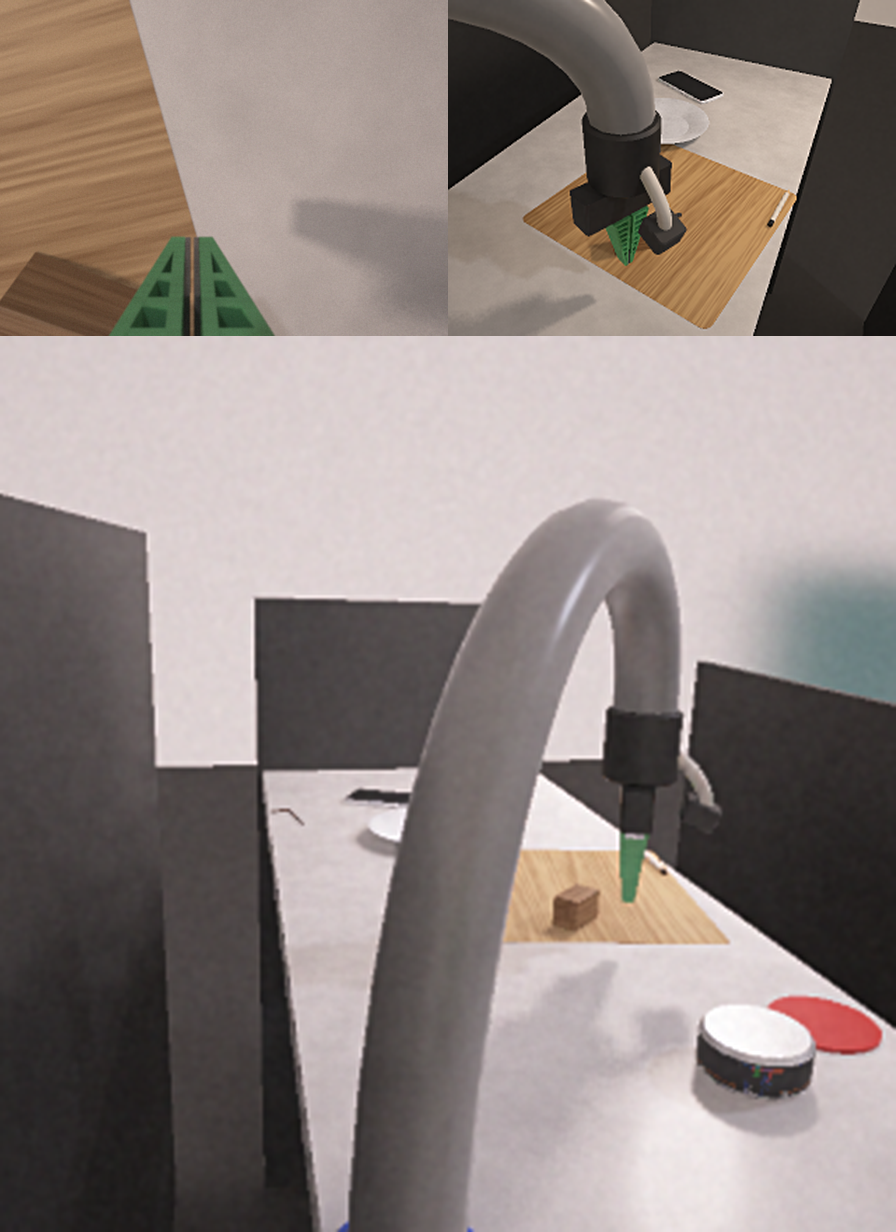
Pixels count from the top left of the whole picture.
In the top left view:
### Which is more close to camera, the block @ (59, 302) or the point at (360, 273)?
block @ (59, 302)

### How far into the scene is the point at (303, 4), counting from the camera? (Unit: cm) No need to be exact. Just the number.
12

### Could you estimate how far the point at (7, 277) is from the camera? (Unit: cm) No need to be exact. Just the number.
15

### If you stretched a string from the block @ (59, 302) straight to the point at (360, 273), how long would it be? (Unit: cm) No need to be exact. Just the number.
12

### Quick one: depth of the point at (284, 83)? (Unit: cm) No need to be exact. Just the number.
13

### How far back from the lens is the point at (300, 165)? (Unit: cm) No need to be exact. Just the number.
14

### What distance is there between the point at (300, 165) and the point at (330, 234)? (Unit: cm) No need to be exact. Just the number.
3

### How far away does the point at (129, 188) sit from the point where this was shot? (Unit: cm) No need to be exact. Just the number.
14

